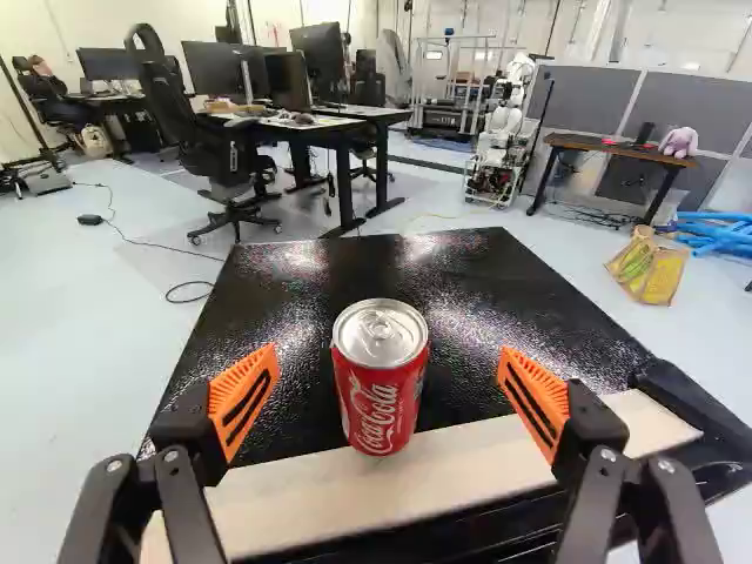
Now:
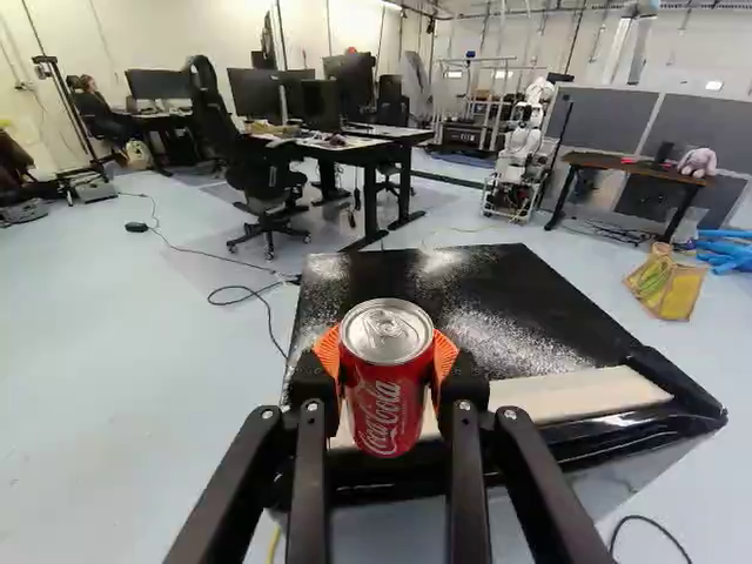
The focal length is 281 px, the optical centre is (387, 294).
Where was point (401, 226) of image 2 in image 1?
[379, 213]
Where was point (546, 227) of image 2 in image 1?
[528, 212]
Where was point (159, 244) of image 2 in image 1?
[113, 238]
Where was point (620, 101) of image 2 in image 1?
[601, 79]
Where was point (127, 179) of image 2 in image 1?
[84, 168]
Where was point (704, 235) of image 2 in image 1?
[683, 217]
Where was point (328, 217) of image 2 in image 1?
[301, 205]
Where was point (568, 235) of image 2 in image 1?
[549, 220]
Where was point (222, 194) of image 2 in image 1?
[186, 182]
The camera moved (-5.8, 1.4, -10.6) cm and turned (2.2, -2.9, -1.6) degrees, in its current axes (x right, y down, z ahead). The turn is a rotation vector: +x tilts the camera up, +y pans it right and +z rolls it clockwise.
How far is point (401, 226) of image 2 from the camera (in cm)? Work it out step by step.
Match in image 1: (379, 213)
Lens distortion: small
Without the rotation = (379, 213) rotated by (-2.2, 2.9, 1.6) degrees = (395, 225)
Disparity in x = 395 - 401 = -6 px, too small to triangulate
Depth by eye ≈ 271.9 cm
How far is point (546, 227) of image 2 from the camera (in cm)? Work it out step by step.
Match in image 1: (528, 212)
Lens distortion: small
Without the rotation = (528, 212) rotated by (-2.2, 2.9, 1.6) degrees = (547, 226)
Disparity in x = 547 - 546 = 1 px, too small to triangulate
Depth by eye ≈ 279.4 cm
